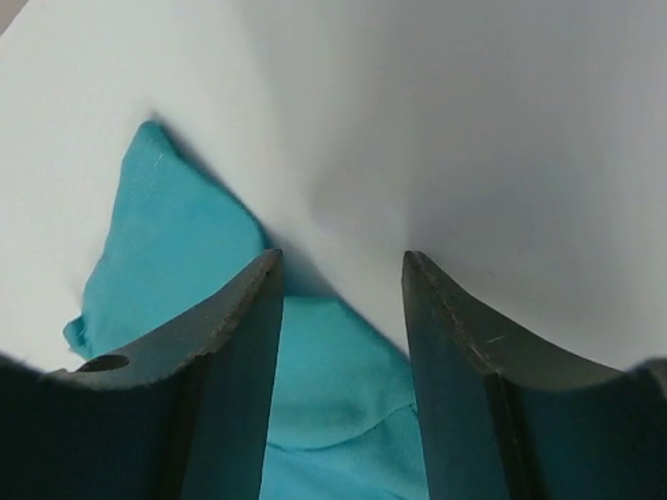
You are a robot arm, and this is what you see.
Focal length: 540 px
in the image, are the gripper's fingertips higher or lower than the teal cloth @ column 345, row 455 higher
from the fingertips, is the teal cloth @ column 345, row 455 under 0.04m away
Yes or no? no
